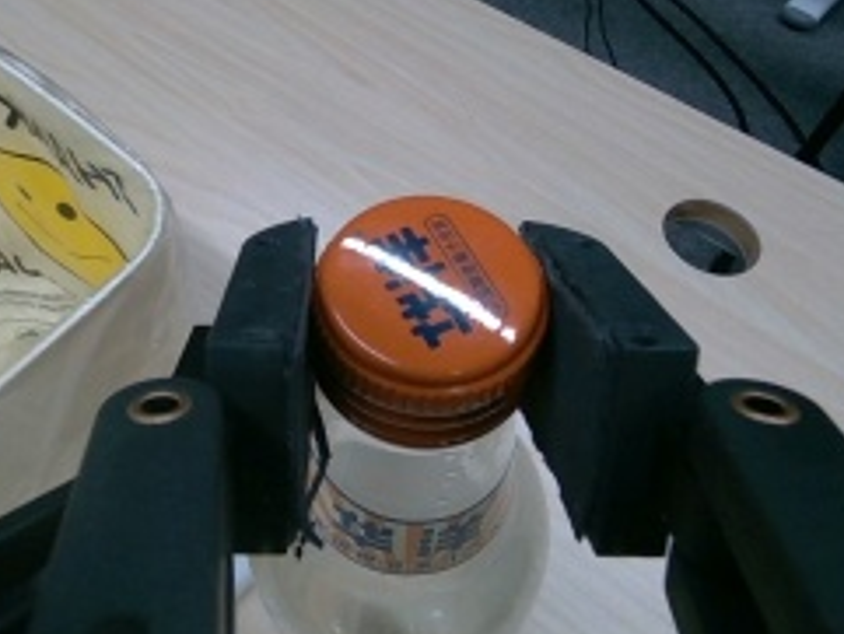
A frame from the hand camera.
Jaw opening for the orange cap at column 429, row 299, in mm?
25mm
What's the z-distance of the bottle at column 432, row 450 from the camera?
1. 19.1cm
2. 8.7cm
2. 8.7cm
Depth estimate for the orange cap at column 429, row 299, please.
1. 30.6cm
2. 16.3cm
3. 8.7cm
3. 8.7cm
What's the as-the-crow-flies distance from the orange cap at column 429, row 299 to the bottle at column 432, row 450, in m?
0.017m
